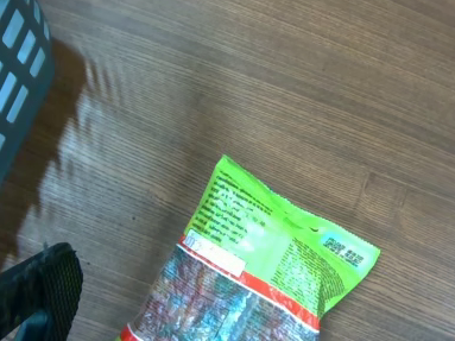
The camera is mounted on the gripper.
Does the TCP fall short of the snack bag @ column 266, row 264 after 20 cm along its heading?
No
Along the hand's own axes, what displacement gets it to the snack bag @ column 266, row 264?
Left: 0.4 cm, down: 13.2 cm, forward: 13.0 cm
